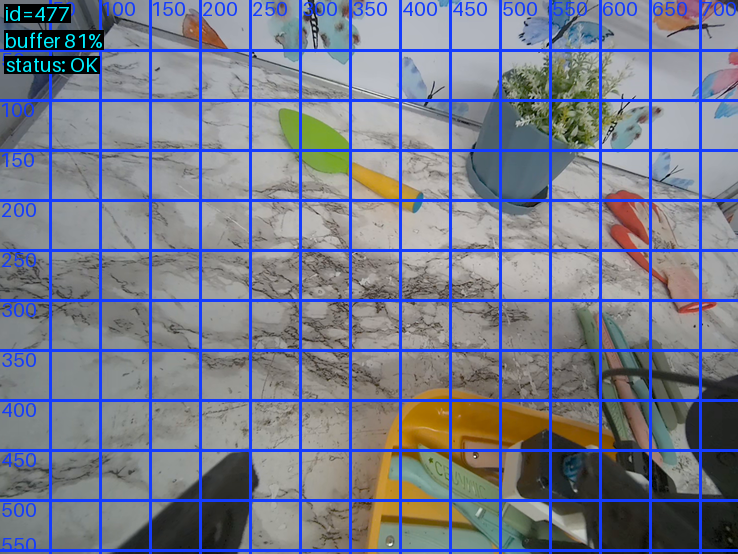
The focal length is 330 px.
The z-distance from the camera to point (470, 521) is 262 mm.
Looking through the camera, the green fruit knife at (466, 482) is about 268 mm away.
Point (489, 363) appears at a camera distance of 344 mm.
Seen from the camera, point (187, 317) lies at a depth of 315 mm.
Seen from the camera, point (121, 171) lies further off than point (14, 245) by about 55 mm.
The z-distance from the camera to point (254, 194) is 392 mm.
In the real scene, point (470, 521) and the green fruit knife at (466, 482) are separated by 27 mm, point to point.
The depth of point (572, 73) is 362 mm.
